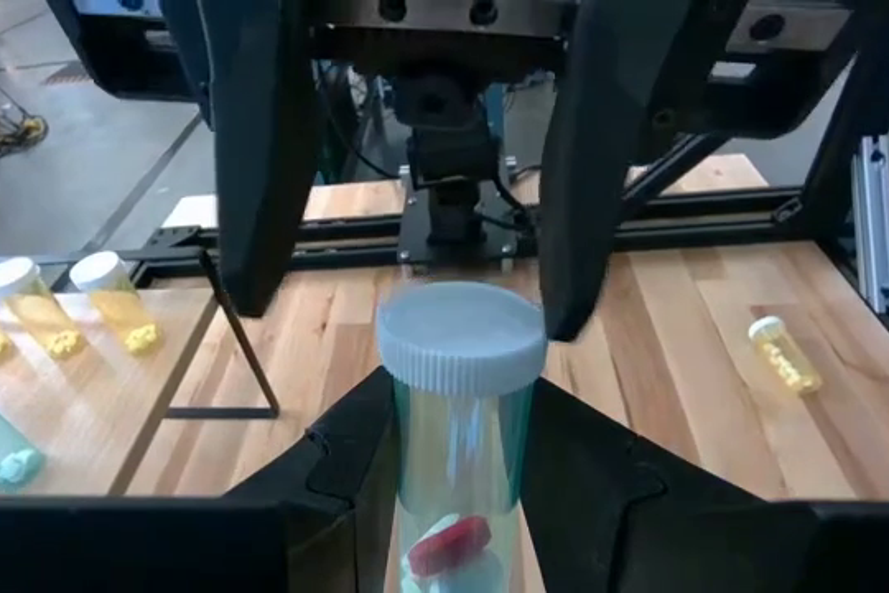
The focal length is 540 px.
Q: Relative to the gripper, how far over to the left or right is the yellow medicine bottle at (12, 280)? I need it in cm. Roughly is fine.
A: 24 cm left.
Q: If we only count the gripper's forward direction, how far is the yellow medicine bottle at (12, 280) from the fingertips? I need it in cm. Roughly is fine.
A: 18 cm.
